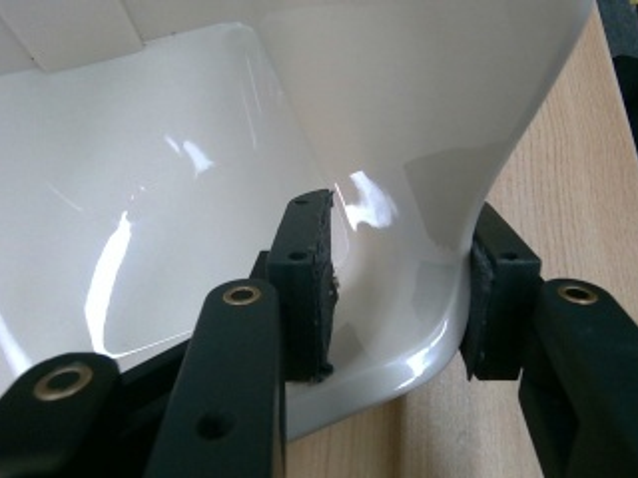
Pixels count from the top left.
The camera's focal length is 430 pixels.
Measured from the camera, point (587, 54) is 7 inches away.
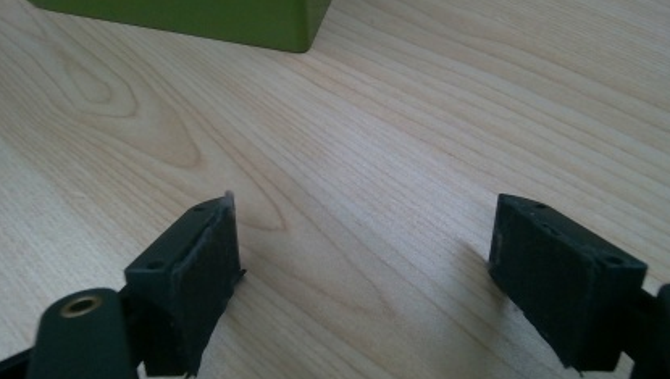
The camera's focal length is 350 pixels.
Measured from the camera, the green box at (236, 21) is 7 inches away.
